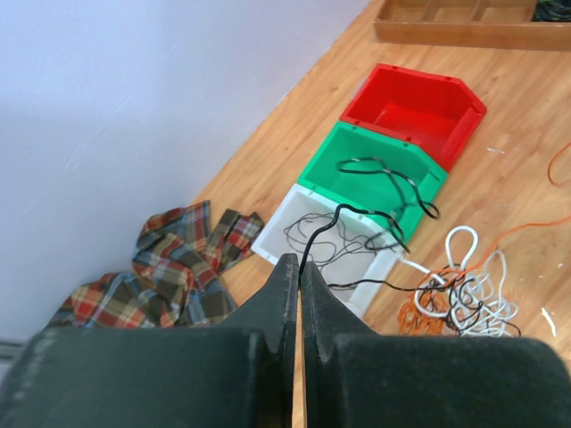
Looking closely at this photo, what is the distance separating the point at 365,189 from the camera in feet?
2.03

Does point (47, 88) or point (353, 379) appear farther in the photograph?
point (47, 88)

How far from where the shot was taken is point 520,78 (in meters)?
0.58

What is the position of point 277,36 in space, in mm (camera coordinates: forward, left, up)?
(707, 13, 326)

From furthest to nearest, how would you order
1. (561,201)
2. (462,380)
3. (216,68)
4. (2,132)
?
(216,68), (2,132), (561,201), (462,380)

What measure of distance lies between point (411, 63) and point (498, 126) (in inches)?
8.11

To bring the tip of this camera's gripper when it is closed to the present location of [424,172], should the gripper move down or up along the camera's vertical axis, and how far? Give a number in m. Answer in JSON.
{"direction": "up", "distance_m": 0.080}

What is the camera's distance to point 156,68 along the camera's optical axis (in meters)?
0.60

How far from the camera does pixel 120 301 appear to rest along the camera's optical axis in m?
0.67

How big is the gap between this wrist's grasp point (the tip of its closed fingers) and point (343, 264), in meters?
0.44

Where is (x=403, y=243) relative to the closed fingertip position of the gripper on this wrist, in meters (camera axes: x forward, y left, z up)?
(0.368, -0.155, -0.021)

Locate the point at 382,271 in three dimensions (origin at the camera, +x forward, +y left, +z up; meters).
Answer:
(0.515, -0.131, -0.078)

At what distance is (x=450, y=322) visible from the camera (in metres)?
0.48

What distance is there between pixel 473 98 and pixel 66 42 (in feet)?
1.84

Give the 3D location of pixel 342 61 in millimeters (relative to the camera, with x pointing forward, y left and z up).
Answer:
(763, -113, 302)

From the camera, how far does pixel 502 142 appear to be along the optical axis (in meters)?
0.55

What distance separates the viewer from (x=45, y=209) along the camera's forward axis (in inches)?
23.93

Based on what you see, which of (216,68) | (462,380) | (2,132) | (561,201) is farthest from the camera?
(216,68)

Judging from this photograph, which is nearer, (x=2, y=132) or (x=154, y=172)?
(x=2, y=132)

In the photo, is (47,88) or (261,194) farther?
(261,194)

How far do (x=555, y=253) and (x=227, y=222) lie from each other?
1.644 feet

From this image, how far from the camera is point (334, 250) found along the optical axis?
59.5 centimetres

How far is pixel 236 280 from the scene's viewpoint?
65.4 centimetres

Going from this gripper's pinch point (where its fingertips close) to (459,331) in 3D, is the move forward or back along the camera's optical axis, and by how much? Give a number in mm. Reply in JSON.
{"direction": "forward", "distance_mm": 321}

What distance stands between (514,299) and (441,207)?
0.515 ft

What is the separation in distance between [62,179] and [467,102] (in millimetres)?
619

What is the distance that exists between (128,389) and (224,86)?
2.324 ft
